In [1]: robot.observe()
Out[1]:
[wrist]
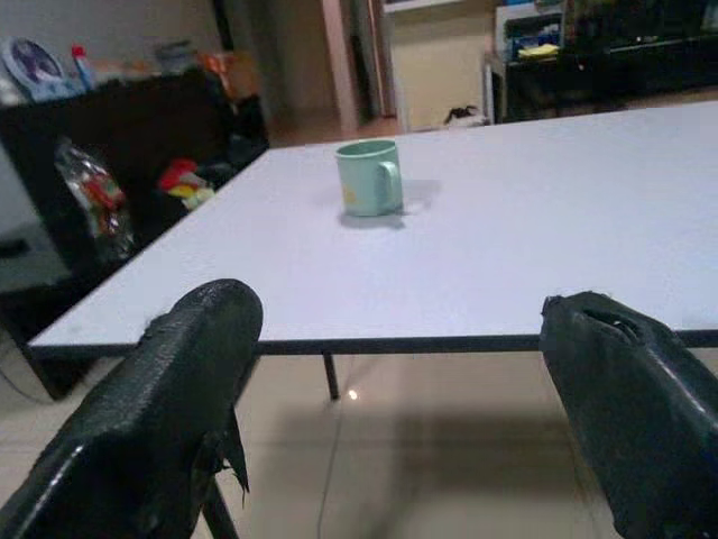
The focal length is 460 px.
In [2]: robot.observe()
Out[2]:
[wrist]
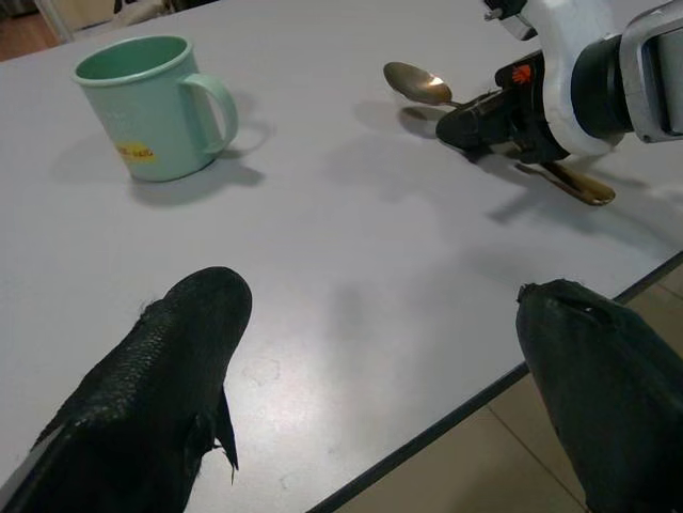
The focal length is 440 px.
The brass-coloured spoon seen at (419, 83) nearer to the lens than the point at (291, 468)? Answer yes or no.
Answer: no
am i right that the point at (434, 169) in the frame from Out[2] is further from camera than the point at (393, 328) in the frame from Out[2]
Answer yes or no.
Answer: yes
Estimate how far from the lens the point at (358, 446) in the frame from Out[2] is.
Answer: approximately 17.6 centimetres
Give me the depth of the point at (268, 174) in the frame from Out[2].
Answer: approximately 31.1 centimetres
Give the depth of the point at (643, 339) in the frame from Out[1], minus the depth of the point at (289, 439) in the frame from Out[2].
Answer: -10.9 centimetres
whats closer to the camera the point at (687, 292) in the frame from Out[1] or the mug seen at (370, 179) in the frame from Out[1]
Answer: the point at (687, 292) in the frame from Out[1]
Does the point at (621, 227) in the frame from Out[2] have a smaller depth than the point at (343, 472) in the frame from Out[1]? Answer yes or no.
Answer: yes
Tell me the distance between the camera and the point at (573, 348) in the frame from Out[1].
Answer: approximately 8.7 centimetres
